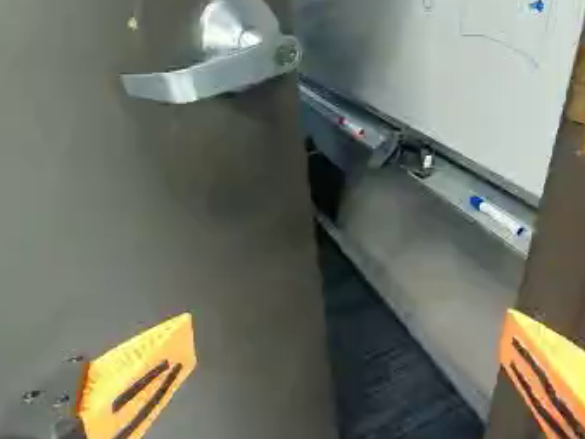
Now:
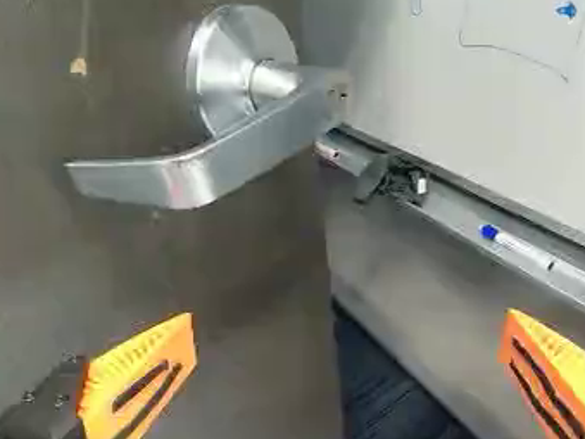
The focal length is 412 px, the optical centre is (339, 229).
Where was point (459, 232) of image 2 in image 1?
[452, 202]
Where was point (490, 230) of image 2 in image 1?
[476, 200]
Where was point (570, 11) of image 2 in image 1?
[539, 6]
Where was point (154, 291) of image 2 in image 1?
[170, 172]
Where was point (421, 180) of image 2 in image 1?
[428, 156]
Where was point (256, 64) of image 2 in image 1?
[243, 30]
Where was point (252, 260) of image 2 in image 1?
[243, 172]
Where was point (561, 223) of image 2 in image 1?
[533, 194]
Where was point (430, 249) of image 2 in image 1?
[442, 226]
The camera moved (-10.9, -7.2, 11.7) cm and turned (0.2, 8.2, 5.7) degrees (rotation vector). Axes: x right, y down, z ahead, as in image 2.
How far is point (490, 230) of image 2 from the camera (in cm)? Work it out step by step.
Same point in image 1: (476, 200)
Lens distortion: small
Without the rotation = (476, 200) rotated by (-0.2, -8.2, -5.7) degrees = (410, 192)
Shift in x = 410 − 490 = -80 px
Pixels from centre = 410 − 339 = 71 px
Depth = (focal length × move right − pixels from centre × move ahead) ÷ shift = (412 × (-10.9) − 71 × 11.7) ÷ (-80) = (-4490.8 − 830.7) ÷ (-80) = -5321.5 ÷ (-80) = 66.5 cm
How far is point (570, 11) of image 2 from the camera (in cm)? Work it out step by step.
Same point in image 1: (539, 6)
Lens distortion: small
Without the rotation = (539, 6) rotated by (-0.2, -8.2, -5.7) degrees = (449, 5)
Shift in x = 449 − 570 = -121 px
Pixels from centre = 449 − 339 = 110 px
Depth = (focal length × move right − pixels from centre × move ahead) ÷ shift = (412 × (-10.9) − 110 × 11.7) ÷ (-121) = (-4490.8 − 1287) ÷ (-121) = -5777.8 ÷ (-121) = 47.8 cm
